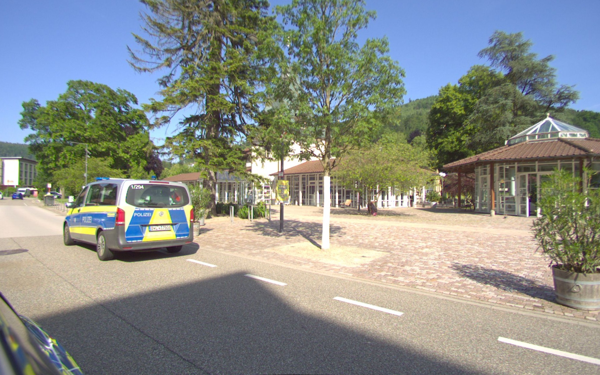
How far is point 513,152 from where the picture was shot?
61.5 ft

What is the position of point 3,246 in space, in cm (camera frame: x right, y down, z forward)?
(-845, 169, 903)

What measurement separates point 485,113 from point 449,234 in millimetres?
28877

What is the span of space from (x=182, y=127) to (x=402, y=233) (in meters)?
13.6

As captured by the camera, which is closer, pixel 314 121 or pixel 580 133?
pixel 314 121

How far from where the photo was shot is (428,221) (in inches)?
648

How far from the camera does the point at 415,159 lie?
20538 mm

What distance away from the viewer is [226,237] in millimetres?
11040

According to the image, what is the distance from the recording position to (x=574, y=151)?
1596 cm

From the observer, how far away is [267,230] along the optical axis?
43.1 feet

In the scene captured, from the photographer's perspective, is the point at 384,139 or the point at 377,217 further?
the point at 377,217

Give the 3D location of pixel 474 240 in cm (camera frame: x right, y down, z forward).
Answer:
(561, 166, 978)

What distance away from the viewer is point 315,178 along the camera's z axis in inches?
1266

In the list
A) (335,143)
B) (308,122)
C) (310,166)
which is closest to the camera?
(335,143)

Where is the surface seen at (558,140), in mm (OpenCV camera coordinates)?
(15834, -2695, 18755)

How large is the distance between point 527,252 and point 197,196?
8248mm

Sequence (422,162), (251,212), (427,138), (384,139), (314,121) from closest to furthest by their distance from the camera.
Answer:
1. (384,139)
2. (314,121)
3. (251,212)
4. (422,162)
5. (427,138)

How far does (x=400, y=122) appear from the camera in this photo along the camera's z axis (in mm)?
8121

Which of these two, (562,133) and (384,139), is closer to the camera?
(384,139)

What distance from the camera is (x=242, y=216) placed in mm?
18117

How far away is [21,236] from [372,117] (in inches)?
501

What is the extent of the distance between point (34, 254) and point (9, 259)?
507 mm

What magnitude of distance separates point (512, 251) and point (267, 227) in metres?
9.04
